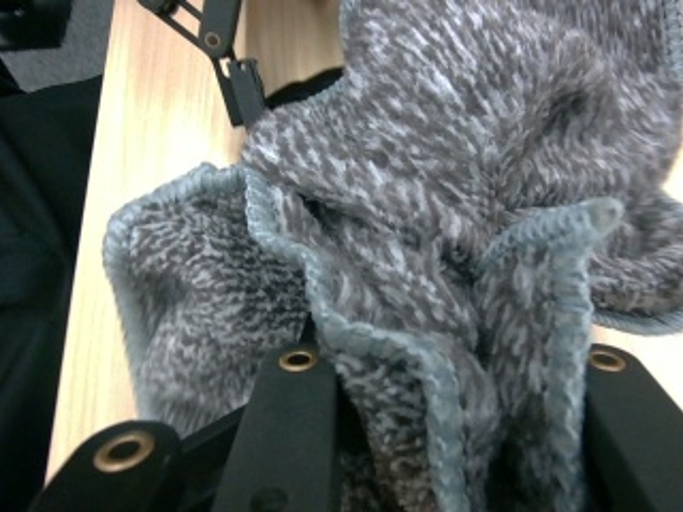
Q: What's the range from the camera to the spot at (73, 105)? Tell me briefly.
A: Depth: 31.6 centimetres.
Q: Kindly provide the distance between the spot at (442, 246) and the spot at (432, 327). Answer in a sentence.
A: It's about 1.7 centimetres.
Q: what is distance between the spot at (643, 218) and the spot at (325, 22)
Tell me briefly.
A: About 17.6 centimetres.
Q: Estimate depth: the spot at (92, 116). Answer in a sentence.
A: The spot at (92, 116) sits about 31.0 centimetres away.
